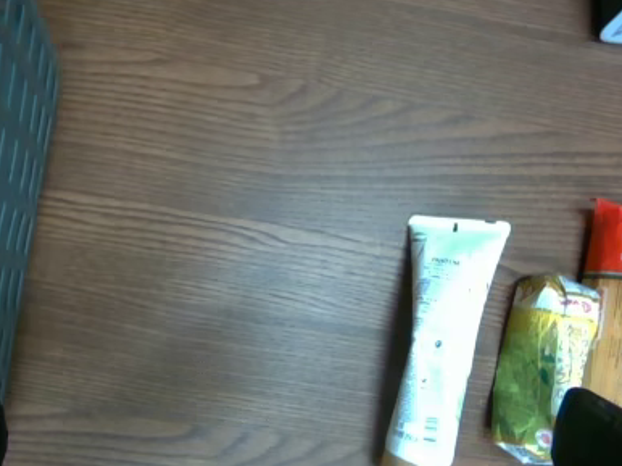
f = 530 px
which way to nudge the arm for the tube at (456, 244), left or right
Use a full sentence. The tube at (456, 244) is positioned to the gripper's right.
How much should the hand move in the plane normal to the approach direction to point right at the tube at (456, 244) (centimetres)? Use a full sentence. In the end effector's frame, pointing the fingers straight at the tube at (456, 244) calls for a shift of 14.0 centimeters to the right and 11.1 centimeters down.
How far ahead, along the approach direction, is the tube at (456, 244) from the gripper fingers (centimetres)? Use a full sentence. Projected onto the approach axis, the distance from the fingertips to the tube at (456, 244) comes to 28.2 centimeters.
